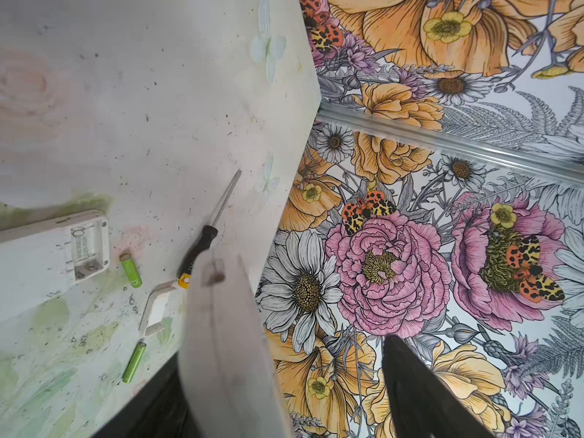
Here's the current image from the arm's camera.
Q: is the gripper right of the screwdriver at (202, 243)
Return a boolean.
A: True
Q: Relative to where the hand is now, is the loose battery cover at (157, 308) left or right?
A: left
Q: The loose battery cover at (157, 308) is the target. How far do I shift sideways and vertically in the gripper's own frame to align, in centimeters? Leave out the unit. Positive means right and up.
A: -18.0, -16.7
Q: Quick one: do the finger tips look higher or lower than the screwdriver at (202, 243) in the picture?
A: Lower
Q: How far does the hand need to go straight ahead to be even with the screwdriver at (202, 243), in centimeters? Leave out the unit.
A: 24.5
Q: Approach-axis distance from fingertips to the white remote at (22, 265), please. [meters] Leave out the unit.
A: 0.073
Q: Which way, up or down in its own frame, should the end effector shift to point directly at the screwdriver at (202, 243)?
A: down
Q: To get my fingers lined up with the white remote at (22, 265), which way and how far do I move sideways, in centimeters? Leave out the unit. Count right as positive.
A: -18.3
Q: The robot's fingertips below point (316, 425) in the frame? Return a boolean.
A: False
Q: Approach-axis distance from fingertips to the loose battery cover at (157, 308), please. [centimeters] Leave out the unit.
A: 17.8
